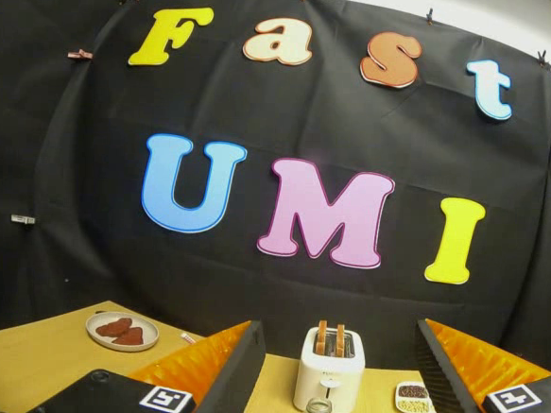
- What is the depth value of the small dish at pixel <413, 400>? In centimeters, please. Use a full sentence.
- In camera coordinates, the small dish at pixel <413, 400> has a depth of 47.7 centimeters.
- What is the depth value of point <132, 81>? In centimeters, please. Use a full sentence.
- In camera coordinates, point <132, 81> has a depth of 96.2 centimeters.
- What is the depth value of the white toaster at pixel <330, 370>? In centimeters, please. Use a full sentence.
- In camera coordinates, the white toaster at pixel <330, 370> has a depth of 46.1 centimeters.
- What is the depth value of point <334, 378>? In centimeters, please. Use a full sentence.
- In camera coordinates, point <334, 378> has a depth of 45.6 centimeters.
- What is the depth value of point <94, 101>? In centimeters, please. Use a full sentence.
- In camera coordinates, point <94, 101> has a depth of 97.9 centimeters.
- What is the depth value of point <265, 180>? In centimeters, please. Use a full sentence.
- In camera coordinates, point <265, 180> has a depth of 85.2 centimeters.
